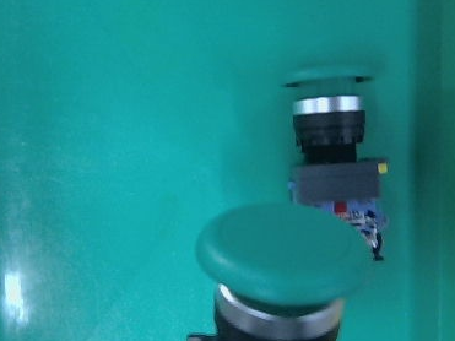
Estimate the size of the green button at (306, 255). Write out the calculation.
Physical span ≈ 3.7 cm
Edges: (198, 255), (368, 255)
Span in pixels = 368 − 198 = 170 px
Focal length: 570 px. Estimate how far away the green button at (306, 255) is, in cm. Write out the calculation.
Distance = focal length × physical span / span in pixels = 570 × 3.7 / 170 = 12.4 cm
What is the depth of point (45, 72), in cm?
25.6
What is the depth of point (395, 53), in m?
0.254
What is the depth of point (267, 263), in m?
0.119
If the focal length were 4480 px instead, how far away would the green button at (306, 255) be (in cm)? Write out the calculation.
Distance = focal length × physical span / span in pixels = 4480 × 3.7 / 170 = 97.5 cm
